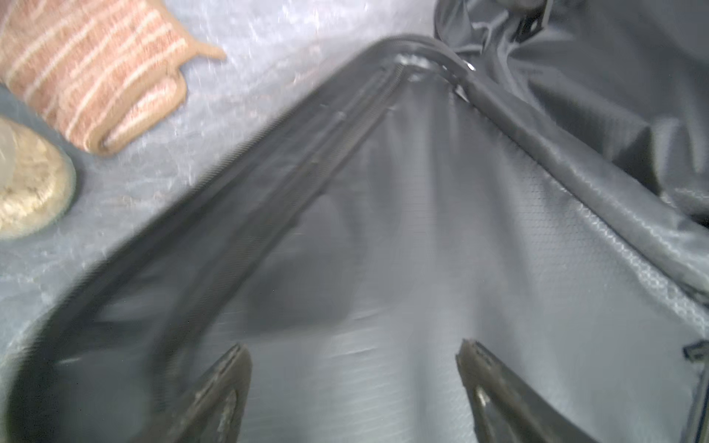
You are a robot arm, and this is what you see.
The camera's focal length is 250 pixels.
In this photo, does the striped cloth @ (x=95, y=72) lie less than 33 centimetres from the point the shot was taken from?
yep

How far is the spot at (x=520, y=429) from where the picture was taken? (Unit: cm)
About 6.2 centimetres from the camera.

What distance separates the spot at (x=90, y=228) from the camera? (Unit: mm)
About 197 millimetres from the camera.

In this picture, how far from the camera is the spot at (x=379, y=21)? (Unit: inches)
It's roughly 11.8 inches from the lens.

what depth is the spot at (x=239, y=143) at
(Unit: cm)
Somewhere near 23.8 centimetres.

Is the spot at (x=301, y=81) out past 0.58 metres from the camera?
nope

